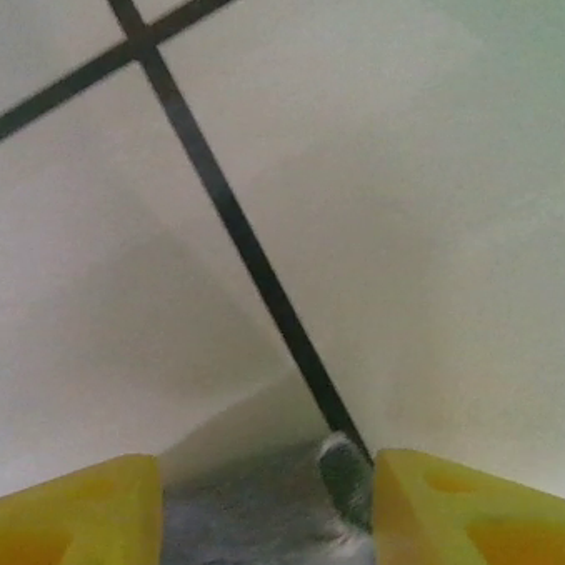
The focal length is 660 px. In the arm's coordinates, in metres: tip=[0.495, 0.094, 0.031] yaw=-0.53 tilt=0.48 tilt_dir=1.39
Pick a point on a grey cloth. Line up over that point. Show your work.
Grey cloth: at (265, 552)
Going straight down, the gripper lands at: (282, 452)
Error right in the picture ≈ -0.003 m
Error up in the picture ≈ -0.017 m
Picture right, in the arm's axes = (cos(yaw), sin(yaw)) = (cos(-0.53), sin(-0.53)) = (0.863, -0.506)
Picture up, in the arm's axes = (-sin(yaw), cos(yaw)) = (0.506, 0.863)
Move = error right × picture right + error up × picture up = -0.003 × (0.863, -0.506) + (-0.017) × (0.506, 0.863) = (-0.011, -0.013) m
Goal = tip + move = (0.495, 0.094) + (-0.011, -0.013) = (0.484, 0.081) m
Distance to move = √((-0.011)² + (-0.013)²) = 0.017 m
Already lined up (within 0.02 m)? 0.017 < 0.02, so yes
